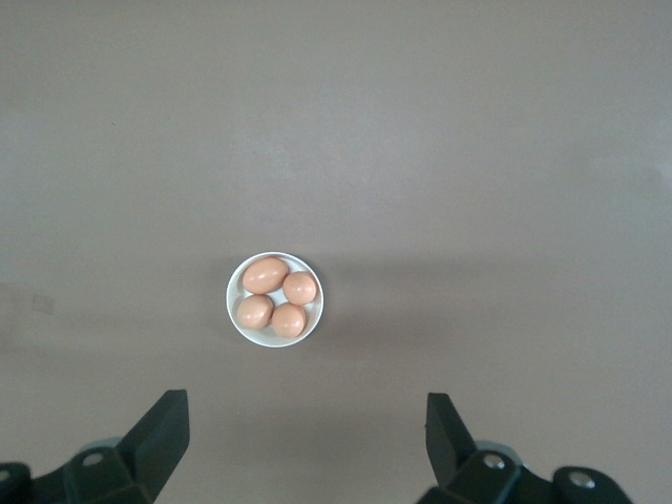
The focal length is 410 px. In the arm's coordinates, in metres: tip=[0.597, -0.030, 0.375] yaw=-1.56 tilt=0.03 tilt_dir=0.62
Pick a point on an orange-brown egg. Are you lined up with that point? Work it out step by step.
Orange-brown egg: pixel (299, 286)
Spot straight below the gripper: (332, 272)
Gap right in the image ≈ -0.039 m
Gap up in the image ≈ -0.010 m
Image right, in the arm's axes = (cos(yaw), sin(yaw)) = (cos(-1.56), sin(-1.56)) = (0.011, -1.000)
Image up, in the arm's axes = (-sin(yaw), cos(yaw)) = (1.000, 0.011)
Move = gap right × image right + gap up × image up = -0.039 × (0.011, -1.000) + (-0.010) × (1.000, 0.011) = (-0.010, 0.039) m
Goal = tip + move = (0.597, -0.030) + (-0.010, 0.039) = (0.587, 0.009) m
Distance to move = √((-0.010)² + 0.039²) = 0.040 m
Lined up (within 0.02 m)? 0.040 ≥ 0.02, so no
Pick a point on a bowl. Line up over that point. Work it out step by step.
Bowl: pixel (265, 336)
Spot straight below the gripper: (332, 272)
Gap right in the image ≈ -0.085 m
Gap up in the image ≈ -0.074 m
Image right, in the arm's axes = (cos(yaw), sin(yaw)) = (cos(-1.56), sin(-1.56)) = (0.011, -1.000)
Image up, in the arm's axes = (-sin(yaw), cos(yaw)) = (1.000, 0.011)
Move = gap right × image right + gap up × image up = -0.085 × (0.011, -1.000) + (-0.074) × (1.000, 0.011) = (-0.075, 0.084) m
Goal = tip + move = (0.597, -0.030) + (-0.075, 0.084) = (0.522, 0.054) m
Distance to move = √((-0.075)² + 0.084²) = 0.113 m
Already lined up (within 0.02 m)? 0.113 ≥ 0.02, so no
